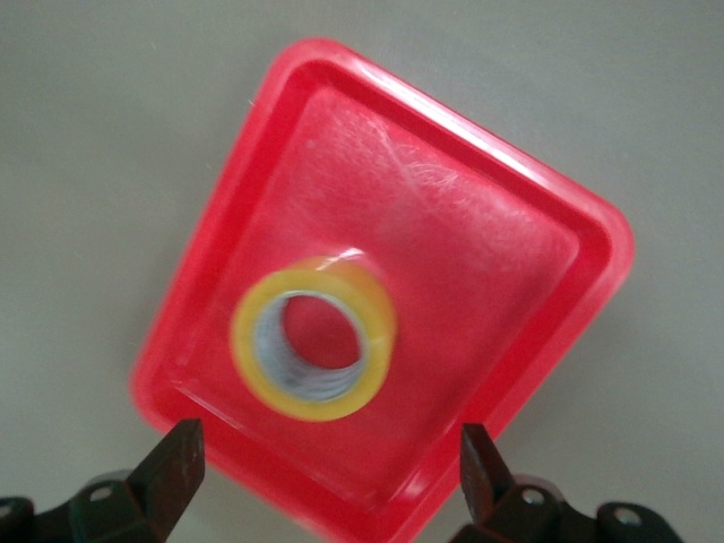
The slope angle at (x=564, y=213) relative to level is 65 degrees.
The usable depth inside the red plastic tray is 3.4 cm.
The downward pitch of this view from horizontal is 73 degrees.
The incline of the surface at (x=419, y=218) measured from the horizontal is 1 degree.
